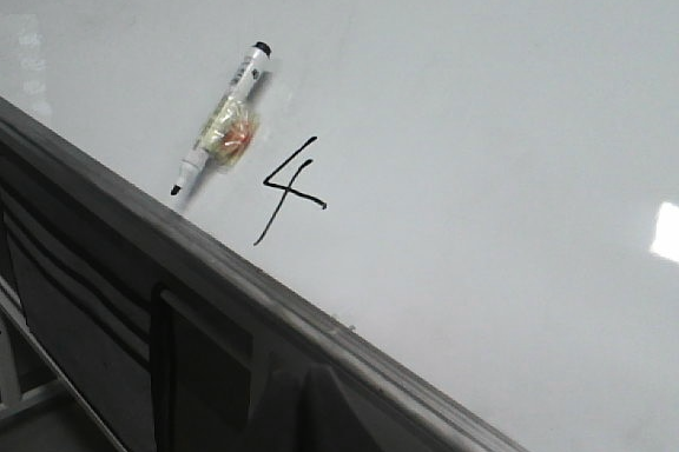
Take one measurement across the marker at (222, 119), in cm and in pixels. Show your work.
Actual size ≈ 12.3 cm
Opposite edges: (183, 185), (267, 45)
Size in pixels = √((267 - 183)² + (185 - 45)²) = 163 px
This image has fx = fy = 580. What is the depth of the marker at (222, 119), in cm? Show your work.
Depth = focal length · actual size / size in pixels = 580 · 12.3 / 163 = 43.8 cm
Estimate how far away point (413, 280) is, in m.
0.32
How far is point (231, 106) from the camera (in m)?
0.42
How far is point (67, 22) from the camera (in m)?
0.62
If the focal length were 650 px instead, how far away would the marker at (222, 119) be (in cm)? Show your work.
Depth = focal length · actual size / size in pixels = 650 · 12.3 / 163 = 49.0 cm
